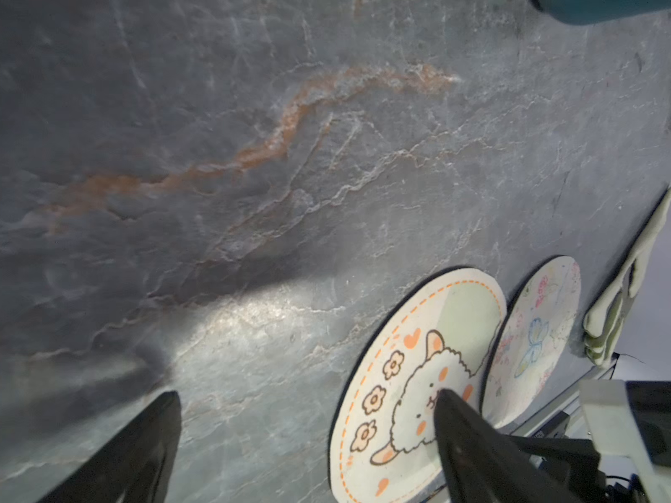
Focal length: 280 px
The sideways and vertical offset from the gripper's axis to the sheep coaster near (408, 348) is 6.7 cm right and 4.1 cm down.
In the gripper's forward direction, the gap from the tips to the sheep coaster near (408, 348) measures 6.5 cm.
